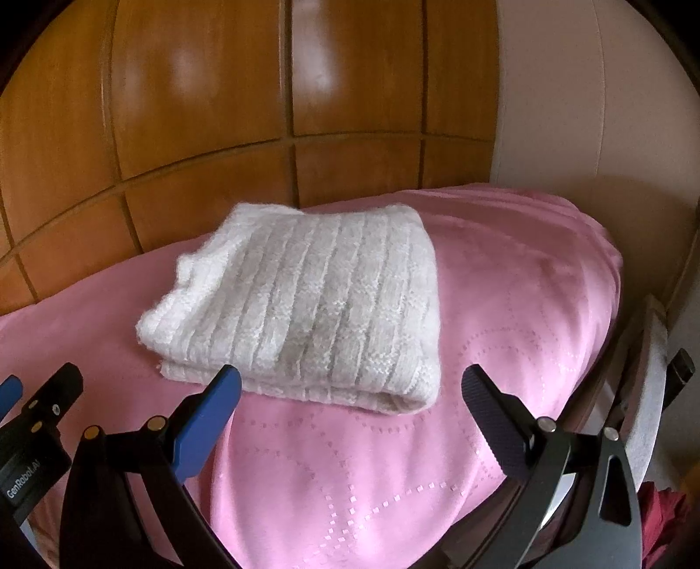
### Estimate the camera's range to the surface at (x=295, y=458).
16.3cm.

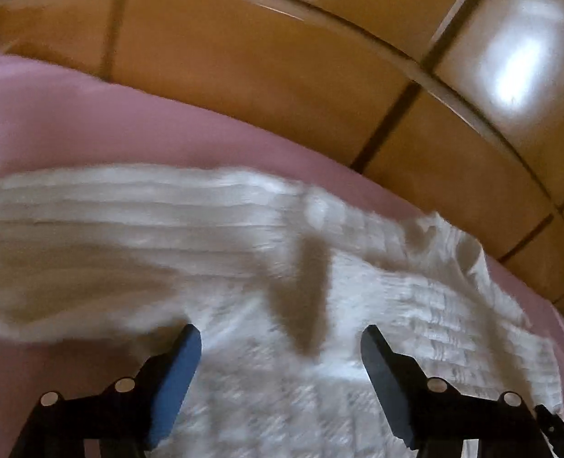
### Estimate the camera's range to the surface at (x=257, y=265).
15.0cm.

